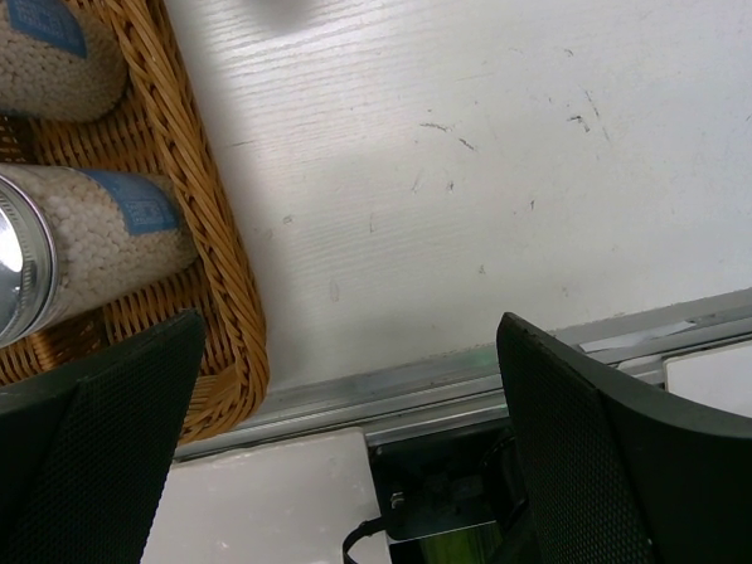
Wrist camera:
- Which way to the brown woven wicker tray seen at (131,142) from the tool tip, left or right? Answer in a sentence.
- In the photo, the brown woven wicker tray is found to the left of the gripper.
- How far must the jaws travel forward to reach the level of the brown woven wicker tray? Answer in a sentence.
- Along the tool axis, the brown woven wicker tray sits beyond the tool tip by 149 mm.
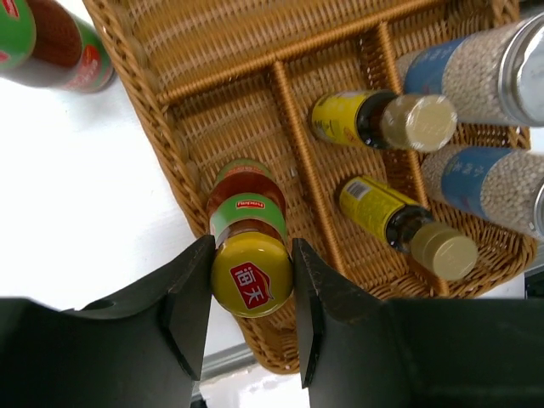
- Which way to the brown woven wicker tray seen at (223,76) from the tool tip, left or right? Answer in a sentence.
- In the photo, the brown woven wicker tray is found to the left of the gripper.
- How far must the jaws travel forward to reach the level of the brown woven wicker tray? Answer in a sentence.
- Along the tool axis, the brown woven wicker tray sits beyond the tool tip by 136 mm.
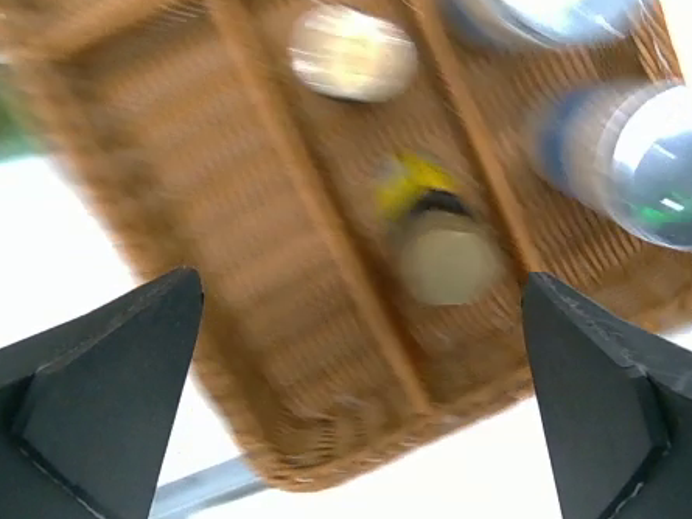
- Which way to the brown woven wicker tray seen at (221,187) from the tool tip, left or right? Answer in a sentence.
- In the photo, the brown woven wicker tray is found to the left of the gripper.
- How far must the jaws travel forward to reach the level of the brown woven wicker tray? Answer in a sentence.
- Along the tool axis, the brown woven wicker tray sits beyond the tool tip by 153 mm.
